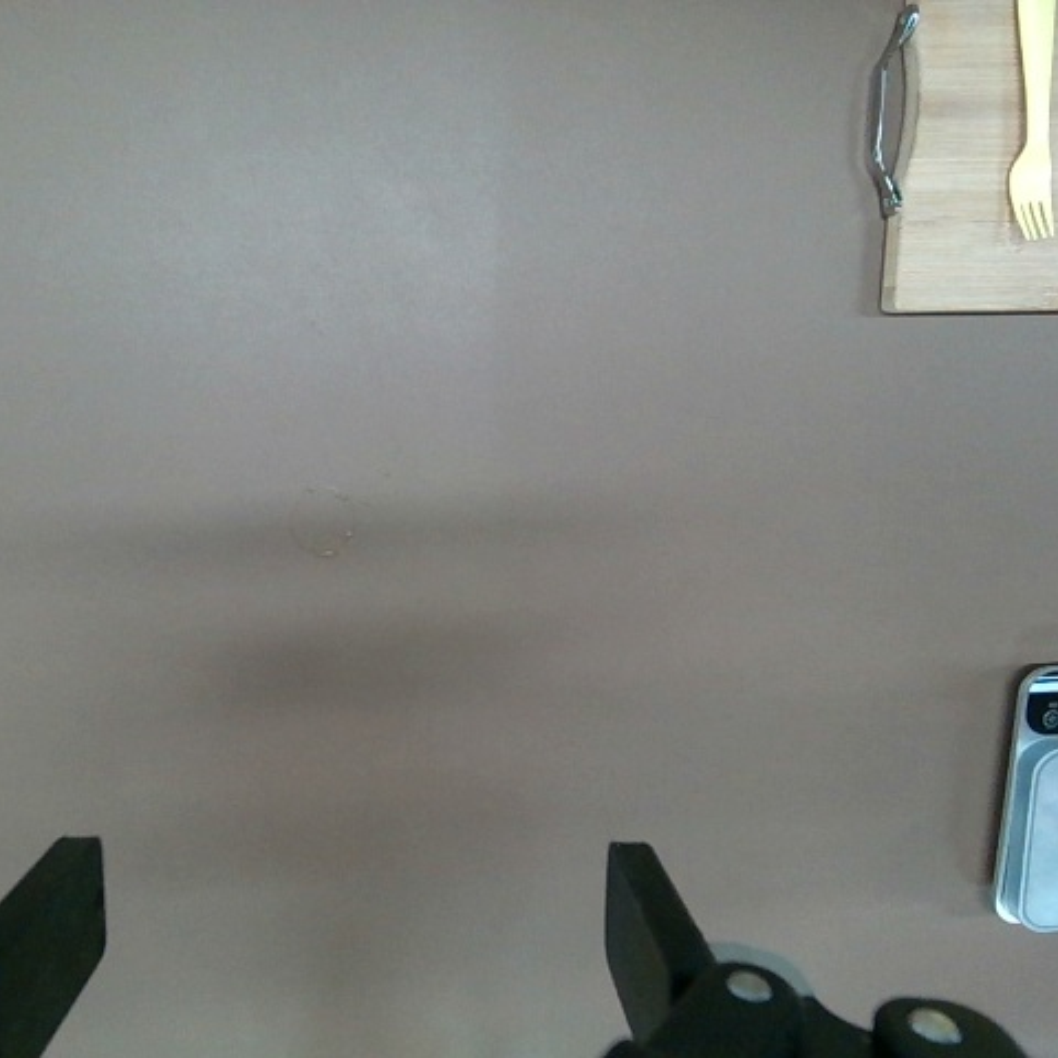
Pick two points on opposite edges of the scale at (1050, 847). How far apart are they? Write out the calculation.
Actual span ≈ 19.8 cm
Edge pixels: (1051, 666), (1051, 931)
Span in pixels = 931 − 666 = 265 px
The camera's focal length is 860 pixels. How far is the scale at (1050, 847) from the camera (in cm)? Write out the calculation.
Distance = focal length × actual span / span in pixels = 860 × 19.8 / 265 = 64.3 cm
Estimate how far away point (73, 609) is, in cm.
55.4
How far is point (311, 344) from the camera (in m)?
0.530
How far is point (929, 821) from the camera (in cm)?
63.2
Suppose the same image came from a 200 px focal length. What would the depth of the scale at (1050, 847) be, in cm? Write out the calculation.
Distance = focal length × actual span / span in pixels = 200 × 19.8 / 265 = 14.9 cm
